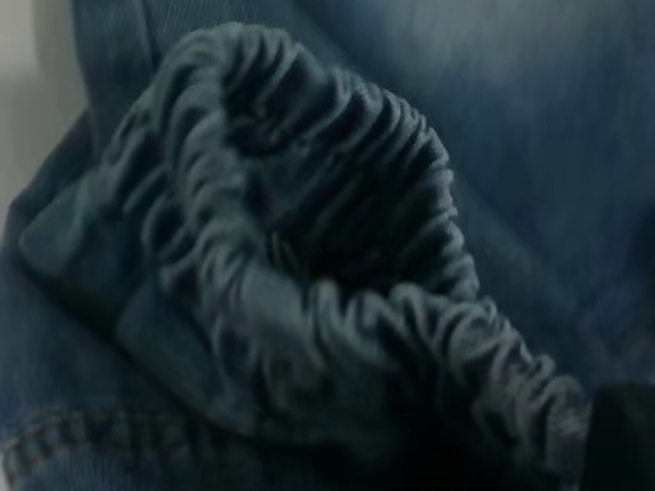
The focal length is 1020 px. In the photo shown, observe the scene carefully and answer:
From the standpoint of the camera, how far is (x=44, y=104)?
27.2 cm

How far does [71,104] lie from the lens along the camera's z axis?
10.81 inches

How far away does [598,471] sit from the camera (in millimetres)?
113

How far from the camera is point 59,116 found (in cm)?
27.3

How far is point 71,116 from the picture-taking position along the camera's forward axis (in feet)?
0.900
